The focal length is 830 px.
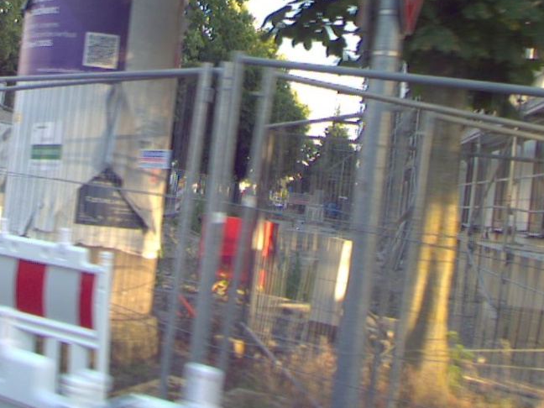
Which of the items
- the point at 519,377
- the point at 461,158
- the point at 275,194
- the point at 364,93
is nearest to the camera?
the point at 364,93

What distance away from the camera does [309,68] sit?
133 inches

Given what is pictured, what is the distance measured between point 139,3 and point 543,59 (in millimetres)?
2872

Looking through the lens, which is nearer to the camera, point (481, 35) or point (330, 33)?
point (481, 35)

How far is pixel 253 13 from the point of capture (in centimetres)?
6518

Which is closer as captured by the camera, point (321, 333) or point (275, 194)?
point (275, 194)

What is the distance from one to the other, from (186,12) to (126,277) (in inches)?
85.9

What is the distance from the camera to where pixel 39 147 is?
6.26 m

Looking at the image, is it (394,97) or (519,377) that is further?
(519,377)

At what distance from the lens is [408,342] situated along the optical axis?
579 cm

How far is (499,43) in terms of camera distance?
552 cm

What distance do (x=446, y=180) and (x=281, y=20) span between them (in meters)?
1.56

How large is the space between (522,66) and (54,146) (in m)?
3.05

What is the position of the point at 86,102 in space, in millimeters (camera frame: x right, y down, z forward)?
(-1428, -745, 6237)

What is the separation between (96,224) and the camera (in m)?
6.30

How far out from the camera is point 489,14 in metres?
5.36

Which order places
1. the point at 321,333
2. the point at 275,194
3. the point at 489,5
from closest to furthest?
the point at 489,5
the point at 275,194
the point at 321,333

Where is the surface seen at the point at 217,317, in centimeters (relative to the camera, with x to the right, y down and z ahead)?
(-57, 110, 848)

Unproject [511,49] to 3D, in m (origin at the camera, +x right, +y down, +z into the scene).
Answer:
(1.47, -0.94, 5.54)

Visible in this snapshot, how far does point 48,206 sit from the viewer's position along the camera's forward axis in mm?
6236

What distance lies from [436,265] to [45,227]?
2.82 m

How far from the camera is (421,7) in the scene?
4298 mm

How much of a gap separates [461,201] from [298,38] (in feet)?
5.69
